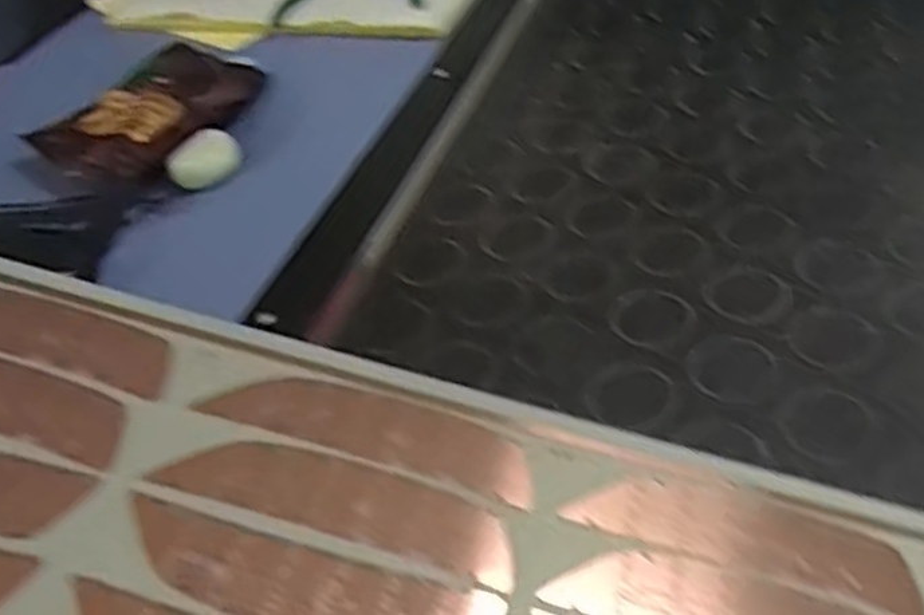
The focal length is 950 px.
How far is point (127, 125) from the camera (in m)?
0.705
